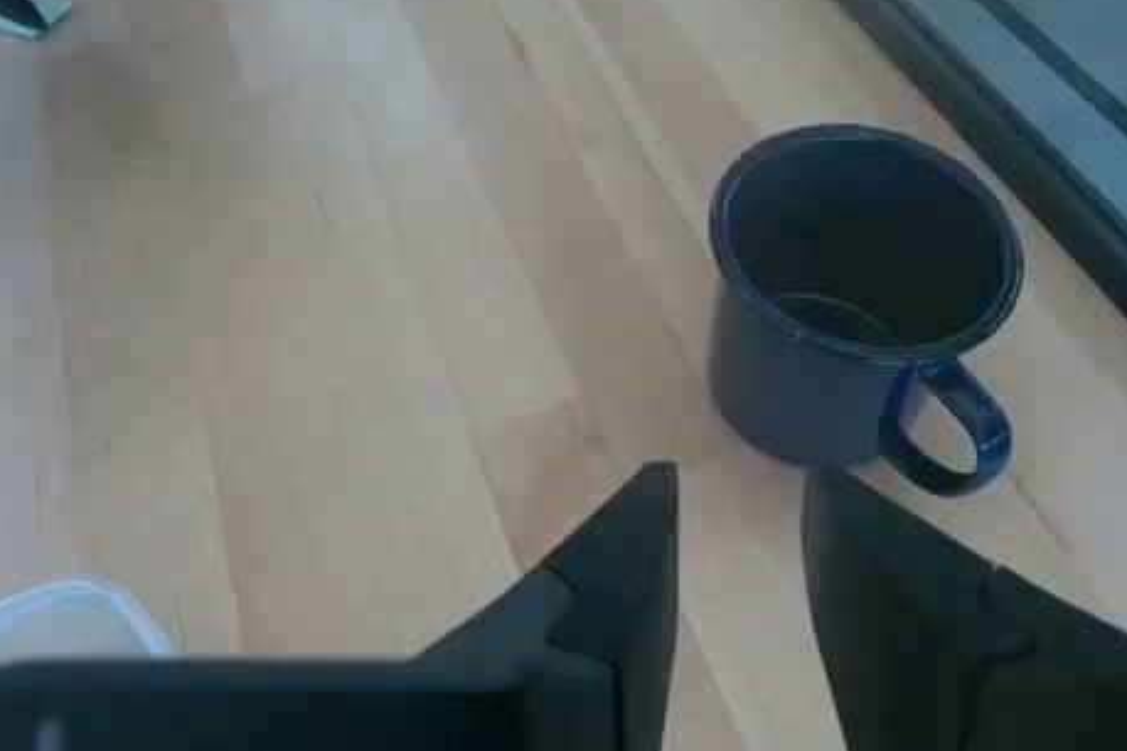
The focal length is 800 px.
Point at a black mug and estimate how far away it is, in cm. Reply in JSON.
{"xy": [867, 252], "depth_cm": 31.9}
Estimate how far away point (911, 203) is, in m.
0.30
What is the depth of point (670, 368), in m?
0.34
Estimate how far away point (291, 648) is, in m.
0.27
